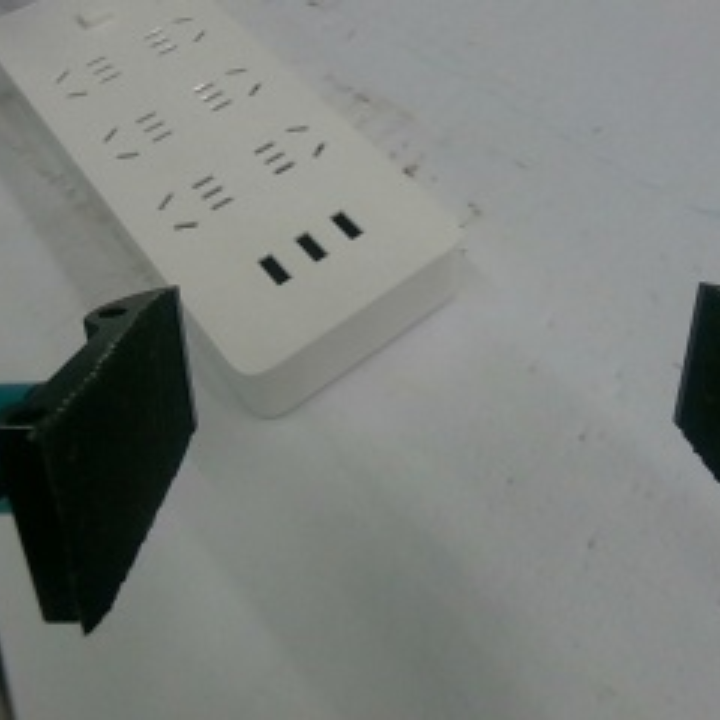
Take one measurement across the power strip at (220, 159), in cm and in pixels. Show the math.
Physical size ≈ 8.4 cm
Edge pixels: (125, 227), (312, 96)
Size in pixels = √((312 − 125)² + (227 − 96)²) = 228 px
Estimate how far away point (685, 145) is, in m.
0.266
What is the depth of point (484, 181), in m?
0.259
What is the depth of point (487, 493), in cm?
19.7
